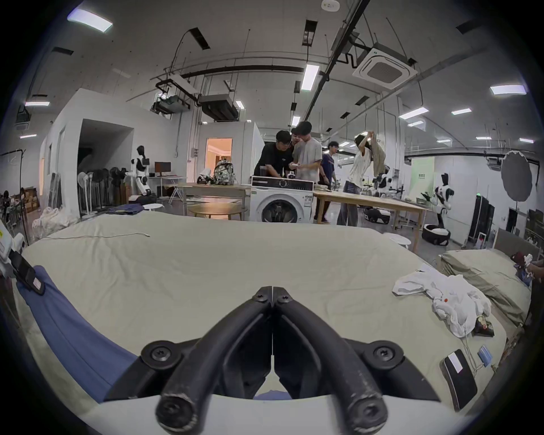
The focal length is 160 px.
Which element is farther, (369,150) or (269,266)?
(369,150)

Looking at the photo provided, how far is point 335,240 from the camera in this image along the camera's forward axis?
0.766 meters

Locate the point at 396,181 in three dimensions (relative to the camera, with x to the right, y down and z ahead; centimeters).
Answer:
(498.7, -145.7, 508.0)

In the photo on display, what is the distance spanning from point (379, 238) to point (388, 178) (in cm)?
357.0

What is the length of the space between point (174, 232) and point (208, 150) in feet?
21.593

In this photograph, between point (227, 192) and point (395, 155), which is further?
point (395, 155)

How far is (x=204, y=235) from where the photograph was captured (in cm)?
70.7

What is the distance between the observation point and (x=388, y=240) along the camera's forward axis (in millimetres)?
803

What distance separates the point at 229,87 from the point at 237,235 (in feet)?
25.884

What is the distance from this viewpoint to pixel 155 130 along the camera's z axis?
4.114 meters

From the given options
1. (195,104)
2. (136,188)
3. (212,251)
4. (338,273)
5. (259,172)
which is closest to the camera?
(338,273)

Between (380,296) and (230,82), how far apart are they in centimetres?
786.9

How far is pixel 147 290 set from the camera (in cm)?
30.4

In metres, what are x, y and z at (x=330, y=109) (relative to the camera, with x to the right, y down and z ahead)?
(3.256, -6.034, 7.277)

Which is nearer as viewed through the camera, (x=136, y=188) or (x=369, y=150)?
(x=369, y=150)

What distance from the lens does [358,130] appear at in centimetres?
667.4

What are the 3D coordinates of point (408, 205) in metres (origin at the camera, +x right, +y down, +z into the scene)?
(1.732, -0.158, 1.569)

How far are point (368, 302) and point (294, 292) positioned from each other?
204mm

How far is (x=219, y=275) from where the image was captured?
1.424 ft

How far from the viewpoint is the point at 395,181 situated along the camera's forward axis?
509.8cm

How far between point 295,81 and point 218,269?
765.9 cm

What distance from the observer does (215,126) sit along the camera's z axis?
5755 millimetres

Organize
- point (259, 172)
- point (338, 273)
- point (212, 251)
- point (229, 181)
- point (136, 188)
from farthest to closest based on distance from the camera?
point (136, 188) → point (259, 172) → point (229, 181) → point (212, 251) → point (338, 273)
